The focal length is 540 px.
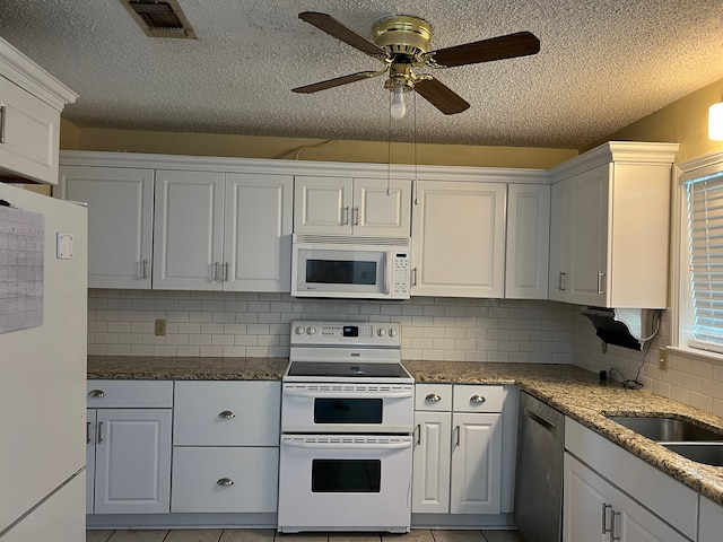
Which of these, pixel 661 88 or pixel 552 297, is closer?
pixel 661 88

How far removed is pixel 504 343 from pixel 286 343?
1471 mm

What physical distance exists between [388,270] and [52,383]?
1.96 meters

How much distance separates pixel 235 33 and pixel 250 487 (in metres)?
2.29

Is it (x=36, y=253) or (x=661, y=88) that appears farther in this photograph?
(x=661, y=88)

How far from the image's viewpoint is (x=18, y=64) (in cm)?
170

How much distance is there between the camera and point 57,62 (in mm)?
2342

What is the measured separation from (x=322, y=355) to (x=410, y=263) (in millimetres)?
813

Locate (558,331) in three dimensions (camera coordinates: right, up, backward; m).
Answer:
(1.35, -0.41, -3.67)

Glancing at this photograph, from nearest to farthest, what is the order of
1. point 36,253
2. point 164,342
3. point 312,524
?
point 36,253
point 312,524
point 164,342

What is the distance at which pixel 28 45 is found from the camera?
2172 mm

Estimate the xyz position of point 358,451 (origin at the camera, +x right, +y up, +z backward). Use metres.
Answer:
(-0.02, -0.98, -2.92)

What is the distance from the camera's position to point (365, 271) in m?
3.25

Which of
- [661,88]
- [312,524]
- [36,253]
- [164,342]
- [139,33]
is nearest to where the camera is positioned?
[36,253]

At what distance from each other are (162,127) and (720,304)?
10.5 ft

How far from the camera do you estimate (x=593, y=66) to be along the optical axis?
7.36 feet

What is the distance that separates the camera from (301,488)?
9.58 ft

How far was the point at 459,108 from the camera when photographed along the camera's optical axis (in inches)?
82.7

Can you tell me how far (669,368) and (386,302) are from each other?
1.67m

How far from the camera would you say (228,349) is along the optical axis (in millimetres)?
3508

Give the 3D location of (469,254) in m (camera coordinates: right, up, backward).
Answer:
(0.67, 0.10, -3.34)

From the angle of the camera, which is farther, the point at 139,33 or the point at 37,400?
the point at 139,33

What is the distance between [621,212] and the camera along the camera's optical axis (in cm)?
264
